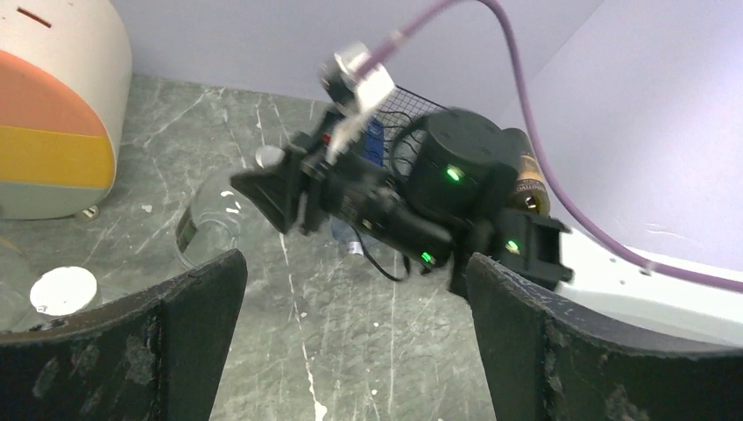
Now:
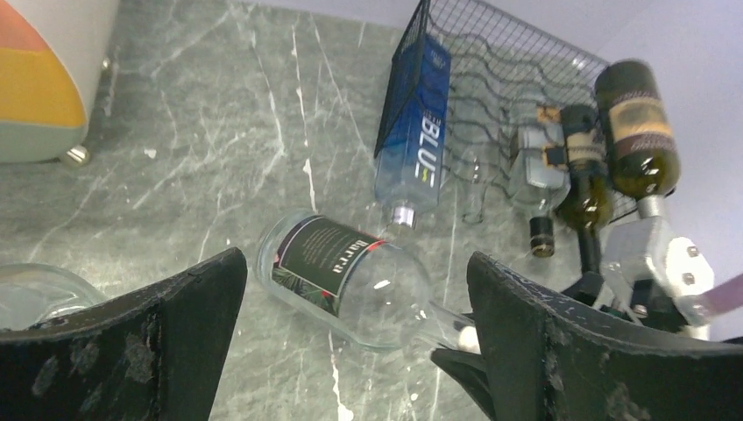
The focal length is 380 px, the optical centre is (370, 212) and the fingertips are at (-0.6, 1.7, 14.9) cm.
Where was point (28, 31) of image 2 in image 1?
[96, 123]
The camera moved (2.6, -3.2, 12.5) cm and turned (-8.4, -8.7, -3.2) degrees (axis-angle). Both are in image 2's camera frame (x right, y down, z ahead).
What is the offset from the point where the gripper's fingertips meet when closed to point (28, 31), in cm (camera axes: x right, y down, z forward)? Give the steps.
Match in image 1: (96, 123)
Lens distortion: small
With the camera's turn undone = (96, 123) rotated by (8.4, 8.7, 3.2) degrees = (172, 60)
Disparity in x = 172 - 28 = 144 px
Pixels from centre = 172 - 370 = -198 px
Depth = (focal length * move right - pixels from centre * move ahead) / disparity = (380 * 2.6 - (-198) * 12.5) / 144 = (988 - (-2475)) / 144 = 3463 / 144 = 24.0 cm
Right of the camera ~ -21.9 cm
Down from the camera ~ -11.7 cm
Offset = (right, down, depth) - fingertips = (-21.9, -11.7, 24.0) - (-0.6, 1.7, 14.9) = (-21.3, -13.4, 9.1) cm
Between the fingers? no
